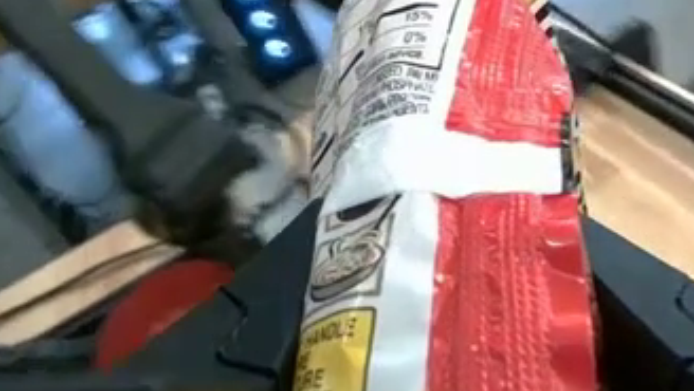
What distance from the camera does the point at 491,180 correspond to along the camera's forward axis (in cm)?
7.5

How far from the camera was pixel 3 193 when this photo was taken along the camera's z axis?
1566 mm

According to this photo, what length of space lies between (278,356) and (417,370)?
0.013 m

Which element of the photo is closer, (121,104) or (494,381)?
(494,381)

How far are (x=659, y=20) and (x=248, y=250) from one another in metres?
1.890

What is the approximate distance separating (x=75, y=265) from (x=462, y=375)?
0.710 meters

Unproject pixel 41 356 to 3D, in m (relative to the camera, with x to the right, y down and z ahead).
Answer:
(-0.230, 0.119, 0.546)

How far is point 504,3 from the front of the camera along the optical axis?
0.085m

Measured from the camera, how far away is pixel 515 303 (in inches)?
2.70

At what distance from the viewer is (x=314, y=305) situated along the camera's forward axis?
73 mm

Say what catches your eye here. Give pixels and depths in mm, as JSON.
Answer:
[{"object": "snack packet", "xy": [445, 184], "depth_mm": 74}]

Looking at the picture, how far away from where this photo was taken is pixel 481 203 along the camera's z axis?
0.241 feet

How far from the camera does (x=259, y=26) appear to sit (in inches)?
88.46

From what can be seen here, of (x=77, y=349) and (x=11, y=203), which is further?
(x=11, y=203)

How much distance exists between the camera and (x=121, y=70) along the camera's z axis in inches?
19.62

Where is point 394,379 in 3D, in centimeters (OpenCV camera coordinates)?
(0.4, 1.7, 6.6)

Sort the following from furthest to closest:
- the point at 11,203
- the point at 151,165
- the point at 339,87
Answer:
the point at 11,203
the point at 151,165
the point at 339,87

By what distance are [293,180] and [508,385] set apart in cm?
58.0
